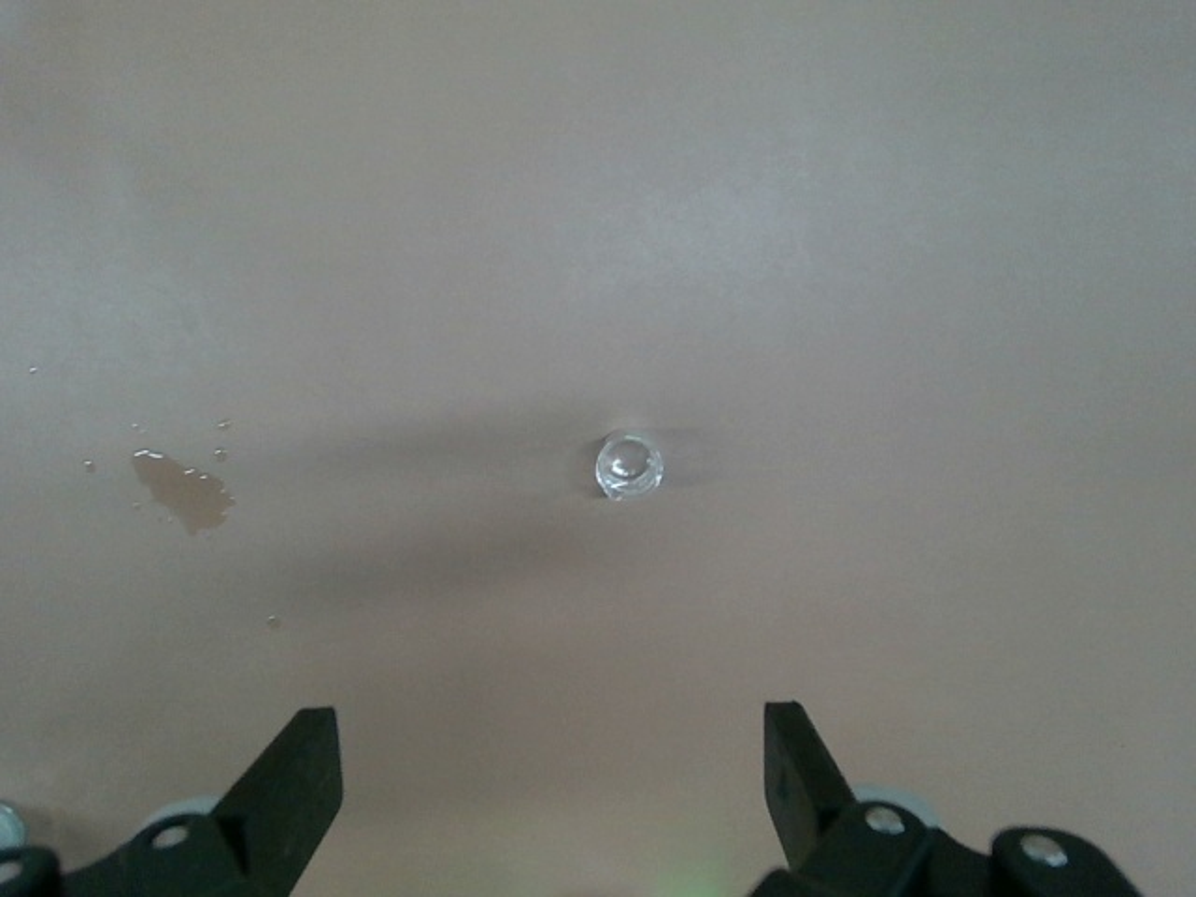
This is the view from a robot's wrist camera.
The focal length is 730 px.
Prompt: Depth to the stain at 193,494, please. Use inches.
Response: about 24.3 in

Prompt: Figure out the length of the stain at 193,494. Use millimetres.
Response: about 89 mm

